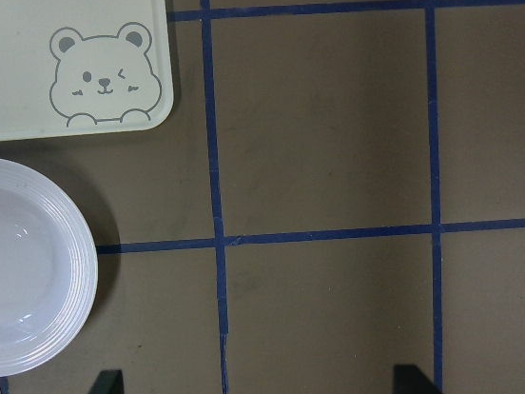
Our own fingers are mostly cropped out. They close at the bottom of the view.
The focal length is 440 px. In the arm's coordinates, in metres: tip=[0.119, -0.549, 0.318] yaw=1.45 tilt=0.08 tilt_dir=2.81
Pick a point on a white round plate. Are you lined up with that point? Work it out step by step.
White round plate: at (8, 263)
Spot straight below the gripper: (230, 266)
Offset right in the picture ≈ -0.238 m
Offset up in the picture ≈ 0.009 m
Picture right, in the arm's axes = (cos(yaw), sin(yaw)) = (cos(1.45), sin(1.45)) = (0.121, 0.993)
Picture up, in the arm's axes = (-sin(yaw), cos(yaw)) = (-0.993, 0.121)
Move = offset right × picture right + offset up × picture up = -0.238 × (0.121, 0.993) + 0.009 × (-0.993, 0.121) = (-0.038, -0.235) m
Target = tip + move = (0.119, -0.549) + (-0.038, -0.235) = (0.081, -0.784) m
Distance to move = √((-0.038)² + (-0.235)²) = 0.238 m
Lined up (within 0.02 m)? 0.238 ≥ 0.02, so no
